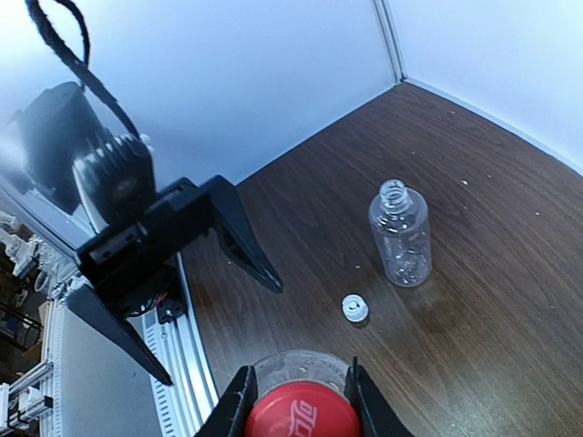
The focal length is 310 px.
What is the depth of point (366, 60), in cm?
72.8
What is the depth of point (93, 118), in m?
0.185
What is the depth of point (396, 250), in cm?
34.7
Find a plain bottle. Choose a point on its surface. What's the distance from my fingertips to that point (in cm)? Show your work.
Where the fingertips would meet: pixel (300, 382), depth ≈ 9.2 cm
Plain bottle: pixel (400, 235), depth ≈ 32.0 cm
Forward = object depth - fingertip depth = 32.0 - 9.2 = 22.8 cm
Right of the fingertips ≈ 11.1 cm
Down from the fingertips ≈ -3.5 cm
Total distance = sqrt(forward^2 + right^2 + down^2) = sqrt(22.8^2 + 11.1^2 + (-3.5)^2) = 25.6 cm
